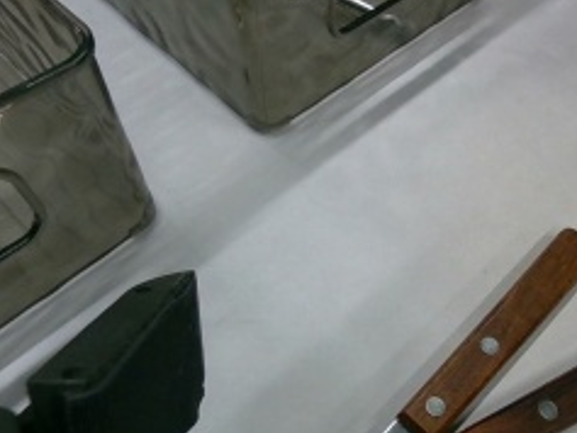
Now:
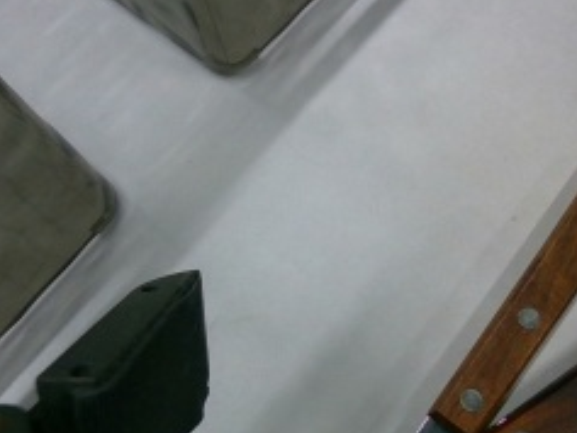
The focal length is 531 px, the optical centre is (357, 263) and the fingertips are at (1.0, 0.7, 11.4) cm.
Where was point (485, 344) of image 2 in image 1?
[451, 362]
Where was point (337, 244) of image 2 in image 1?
[334, 272]
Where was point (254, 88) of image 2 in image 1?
[282, 145]
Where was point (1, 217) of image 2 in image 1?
[74, 193]
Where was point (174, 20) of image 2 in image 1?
[230, 83]
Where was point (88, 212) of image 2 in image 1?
[127, 217]
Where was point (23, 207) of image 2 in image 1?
[93, 191]
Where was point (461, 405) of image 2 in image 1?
[426, 409]
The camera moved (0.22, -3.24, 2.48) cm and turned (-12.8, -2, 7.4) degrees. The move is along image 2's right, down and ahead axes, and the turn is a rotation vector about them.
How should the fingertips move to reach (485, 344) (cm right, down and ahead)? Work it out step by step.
In image 1: (451, 362)
Lens distortion: small
Without the rotation = (451, 362) rotated by (12.8, 2, -7.4) degrees = (473, 229)
Disparity in y = 229 - 344 = -115 px
Pixels from centre = 229 - 263 = -34 px
Depth = (focal length * move down - pixels from centre * move ahead) / disparity = (531 * (-3.24) - (-34) * 2.48) / (-115) = (-1720.44 - (-84.32)) / (-115) = -1636.12 / (-115) = 14.2 cm
Right of the camera = (x - centre x) * depth / focal length = (485 - 357) * 14.2 / 531 = 3.4 cm
Down from the camera = (y - centre y) * depth / focal length = (344 - 263) * 14.2 / 531 = 2.2 cm
Offset = (right, down, depth) - fingertips = (3.4, 2.2, 14.2) - (1.0, 0.7, 11.4) = (2.4, 1.5, 2.8) cm
Between the fingers? no
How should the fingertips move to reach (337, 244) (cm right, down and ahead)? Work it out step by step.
In image 1: (334, 272)
Lens distortion: small
Without the rotation = (334, 272) rotated by (12.8, 2, -7.4) degrees = (346, 154)
Disparity in y = 154 - 244 = -90 px
Pixels from centre = 154 - 263 = -109 px
Depth = (focal length * move down - pixels from centre * move ahead) / disparity = (531 * (-3.24) - (-109) * 2.48) / (-90) = (-1720.44 - (-270.32)) / (-90) = -1450.12 / (-90) = 16.1 cm
Right of the camera = (x - centre x) * depth / focal length = (337 - 357) * 16.1 / 531 = -0.6 cm
Down from the camera = (y - centre y) * depth / focal length = (244 - 263) * 16.1 / 531 = -0.6 cm
Offset = (right, down, depth) - fingertips = (-0.6, -0.6, 16.1) - (1.0, 0.7, 11.4) = (-1.6, -1.3, 4.7) cm
Between the fingers? no
